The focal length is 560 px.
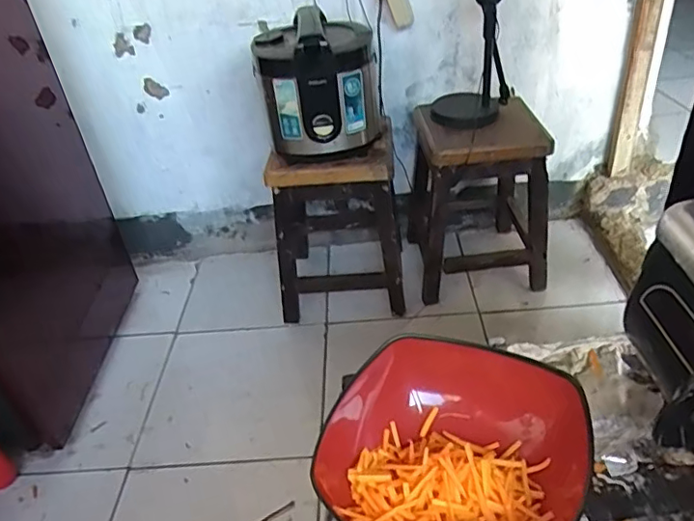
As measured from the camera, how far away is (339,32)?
4.073 ft

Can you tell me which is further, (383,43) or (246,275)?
(246,275)

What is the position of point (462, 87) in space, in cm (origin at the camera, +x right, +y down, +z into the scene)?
(31.8, -47.6, 152.8)

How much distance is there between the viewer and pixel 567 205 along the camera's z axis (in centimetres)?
177.7

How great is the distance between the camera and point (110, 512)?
1.143 m

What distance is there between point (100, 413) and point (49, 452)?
132 mm

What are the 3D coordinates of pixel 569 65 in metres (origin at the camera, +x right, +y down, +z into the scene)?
(0.603, -0.529, 1.496)

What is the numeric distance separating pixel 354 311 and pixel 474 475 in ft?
3.676

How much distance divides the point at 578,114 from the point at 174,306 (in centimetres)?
129.5

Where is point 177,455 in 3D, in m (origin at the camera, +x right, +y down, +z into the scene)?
(-0.367, 0.422, 1.231)

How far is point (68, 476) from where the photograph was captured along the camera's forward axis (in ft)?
3.998

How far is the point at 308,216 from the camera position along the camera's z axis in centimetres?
175.1

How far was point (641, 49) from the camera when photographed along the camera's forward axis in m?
1.431

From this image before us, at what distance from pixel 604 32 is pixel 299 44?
2.853 ft

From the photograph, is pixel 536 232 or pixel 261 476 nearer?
pixel 261 476

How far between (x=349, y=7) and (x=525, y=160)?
54.8 centimetres

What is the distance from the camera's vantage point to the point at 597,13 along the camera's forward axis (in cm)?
142.5

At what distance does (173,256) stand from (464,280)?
965 mm

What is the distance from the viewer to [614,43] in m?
1.461

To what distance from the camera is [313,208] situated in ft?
5.715

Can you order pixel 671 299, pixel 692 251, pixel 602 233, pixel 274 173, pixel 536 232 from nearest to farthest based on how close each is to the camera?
pixel 692 251 < pixel 671 299 < pixel 274 173 < pixel 536 232 < pixel 602 233

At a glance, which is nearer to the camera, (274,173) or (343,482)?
(343,482)

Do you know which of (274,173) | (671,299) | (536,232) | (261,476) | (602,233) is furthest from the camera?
(602,233)
